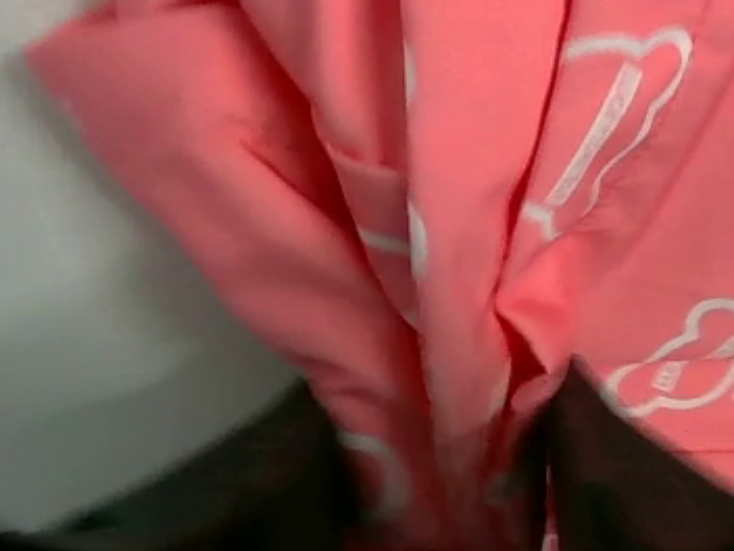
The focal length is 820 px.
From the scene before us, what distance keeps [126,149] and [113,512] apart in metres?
0.054

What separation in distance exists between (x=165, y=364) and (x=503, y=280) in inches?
2.31

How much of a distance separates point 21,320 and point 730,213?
117 millimetres

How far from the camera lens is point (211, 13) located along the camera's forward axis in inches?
4.49

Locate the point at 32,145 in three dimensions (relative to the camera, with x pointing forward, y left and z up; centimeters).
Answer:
(12.6, 4.8, 1.9)

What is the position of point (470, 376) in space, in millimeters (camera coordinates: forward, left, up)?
(110, -14, -14)

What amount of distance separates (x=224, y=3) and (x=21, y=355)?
60 millimetres

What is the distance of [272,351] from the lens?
0.144 m

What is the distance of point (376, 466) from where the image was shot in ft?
0.395

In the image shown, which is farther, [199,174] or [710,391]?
[710,391]

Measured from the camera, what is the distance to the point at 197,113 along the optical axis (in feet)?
0.370

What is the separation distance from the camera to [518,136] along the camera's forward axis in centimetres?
10.9

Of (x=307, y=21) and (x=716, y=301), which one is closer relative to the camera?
(x=307, y=21)

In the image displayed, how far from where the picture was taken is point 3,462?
13.2 centimetres

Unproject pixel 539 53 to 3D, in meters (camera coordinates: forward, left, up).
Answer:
(0.110, -0.024, 0.031)

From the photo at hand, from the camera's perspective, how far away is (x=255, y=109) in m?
0.115

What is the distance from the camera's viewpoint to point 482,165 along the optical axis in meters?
0.107

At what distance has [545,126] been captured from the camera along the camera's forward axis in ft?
0.370

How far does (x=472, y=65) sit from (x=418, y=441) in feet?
0.175

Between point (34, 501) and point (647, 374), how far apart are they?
0.341ft

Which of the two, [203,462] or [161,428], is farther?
[161,428]
